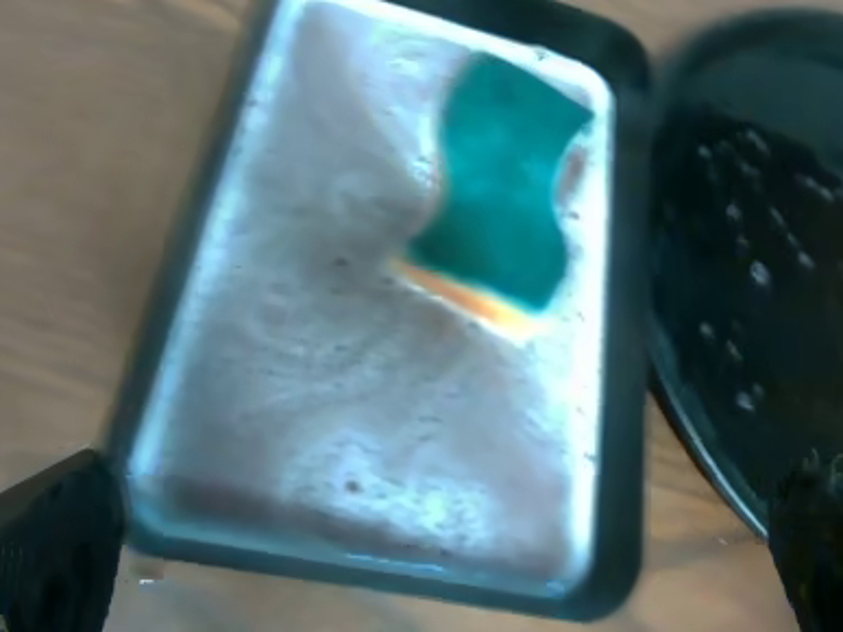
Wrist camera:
**Looking down from my wrist, is the small rectangular grey metal tray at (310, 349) off to my left?**
Yes.

**Which direction and how far sideways to align the fingertips with the teal sponge? Answer in a sentence.**
I'd say 0.025 m to the right.

**How far must you still advance to be level with the teal sponge? Answer in a sentence.**
I'd say 0.216 m.

**how far till the fingertips are even with the small rectangular grey metal tray
Tell me briefly.**
0.161 m in the pointing direction.

